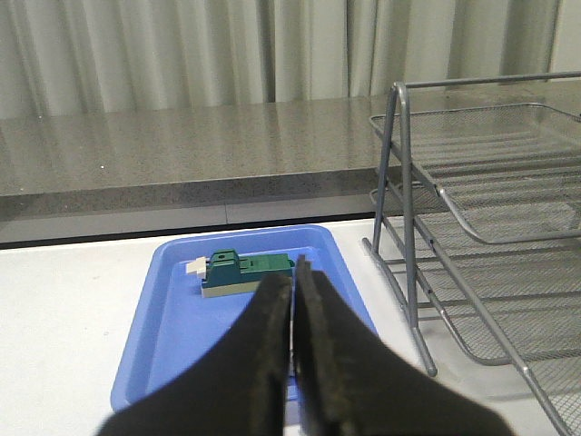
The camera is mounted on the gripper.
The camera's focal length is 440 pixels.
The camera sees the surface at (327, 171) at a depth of 2.4 feet.
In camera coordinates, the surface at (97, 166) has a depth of 2.7 feet.
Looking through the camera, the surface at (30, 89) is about 4.1 feet away.
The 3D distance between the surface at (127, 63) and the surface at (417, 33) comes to 2.7 feet.
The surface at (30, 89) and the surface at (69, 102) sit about 0.4 feet from each other.
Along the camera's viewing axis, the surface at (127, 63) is 4.2 feet out.
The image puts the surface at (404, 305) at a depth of 1.7 feet.
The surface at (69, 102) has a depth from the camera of 4.1 feet.
